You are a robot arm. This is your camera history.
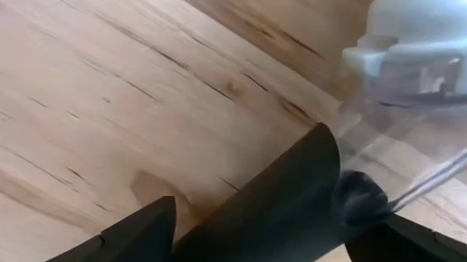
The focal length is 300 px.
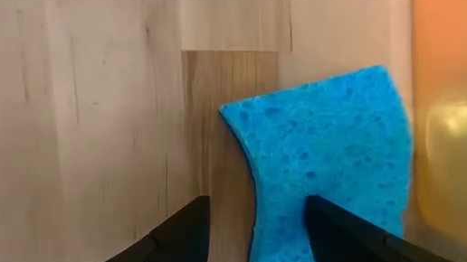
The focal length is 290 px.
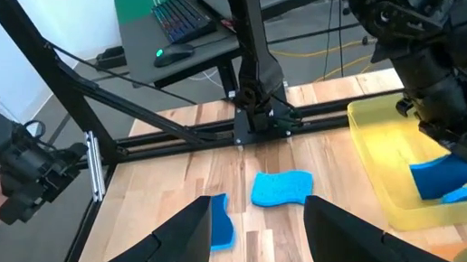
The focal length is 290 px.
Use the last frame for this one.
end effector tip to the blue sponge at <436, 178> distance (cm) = 43.0
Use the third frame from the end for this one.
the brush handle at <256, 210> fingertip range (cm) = 1.9
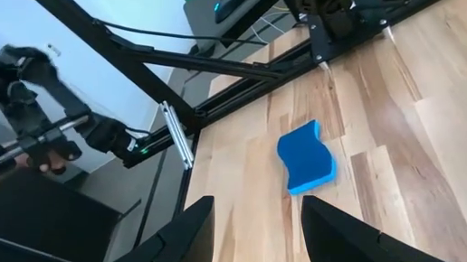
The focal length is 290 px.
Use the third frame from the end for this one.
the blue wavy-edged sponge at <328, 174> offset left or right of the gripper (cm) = right 2.3
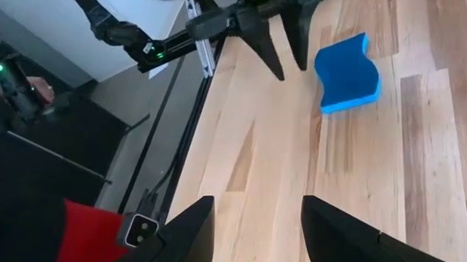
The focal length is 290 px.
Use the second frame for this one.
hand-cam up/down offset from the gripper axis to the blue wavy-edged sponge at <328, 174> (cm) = up 1.3
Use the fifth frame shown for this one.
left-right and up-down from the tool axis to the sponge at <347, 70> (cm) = right 13.0, then up 2.9
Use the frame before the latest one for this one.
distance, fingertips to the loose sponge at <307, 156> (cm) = 31.6
